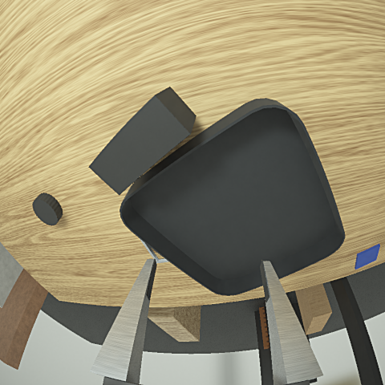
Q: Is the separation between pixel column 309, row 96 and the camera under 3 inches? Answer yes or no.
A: No.
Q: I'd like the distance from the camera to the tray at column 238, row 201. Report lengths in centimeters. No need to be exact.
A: Estimated at 26 centimeters.
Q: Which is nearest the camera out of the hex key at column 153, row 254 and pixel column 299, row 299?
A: That would be the hex key at column 153, row 254.
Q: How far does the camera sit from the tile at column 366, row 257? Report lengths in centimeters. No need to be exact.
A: About 31 centimeters.
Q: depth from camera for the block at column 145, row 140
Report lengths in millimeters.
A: Approximately 165 millimeters.
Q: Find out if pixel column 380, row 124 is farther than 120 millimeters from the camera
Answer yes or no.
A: Yes.
